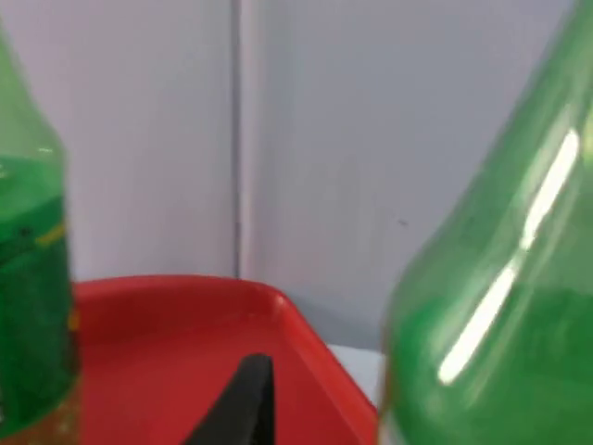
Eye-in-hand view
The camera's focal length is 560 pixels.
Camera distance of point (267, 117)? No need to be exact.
Approximately 0.34 m
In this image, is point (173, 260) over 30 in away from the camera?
No
